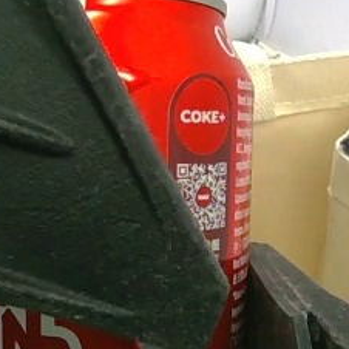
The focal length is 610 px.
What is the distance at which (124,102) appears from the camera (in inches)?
3.19

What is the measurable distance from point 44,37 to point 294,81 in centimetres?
20.6

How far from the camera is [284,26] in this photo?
2.639 ft

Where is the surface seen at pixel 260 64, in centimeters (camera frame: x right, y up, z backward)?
(3.7, 4.8, -26.6)

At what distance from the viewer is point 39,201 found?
8.0 cm

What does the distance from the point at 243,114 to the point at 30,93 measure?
0.051m

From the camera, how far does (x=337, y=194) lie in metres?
0.266

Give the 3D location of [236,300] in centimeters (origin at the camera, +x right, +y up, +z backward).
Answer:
(1.2, -2.4, -11.8)

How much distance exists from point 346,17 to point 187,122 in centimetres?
64.9

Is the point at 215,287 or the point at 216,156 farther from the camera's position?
the point at 216,156

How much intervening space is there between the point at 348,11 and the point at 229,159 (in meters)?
0.638

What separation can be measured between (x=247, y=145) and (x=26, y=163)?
0.054 metres

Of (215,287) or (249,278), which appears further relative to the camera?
(249,278)

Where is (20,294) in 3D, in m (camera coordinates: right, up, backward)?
(-0.020, -0.016, -0.079)

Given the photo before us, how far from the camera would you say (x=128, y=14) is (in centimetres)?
10.3

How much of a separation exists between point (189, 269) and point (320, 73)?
7.89 inches

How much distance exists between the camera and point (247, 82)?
0.120 metres

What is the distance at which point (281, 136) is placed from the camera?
287mm

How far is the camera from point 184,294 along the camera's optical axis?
0.087 metres

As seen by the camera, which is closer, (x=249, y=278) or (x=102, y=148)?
(x=102, y=148)

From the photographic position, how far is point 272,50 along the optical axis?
82.3 centimetres
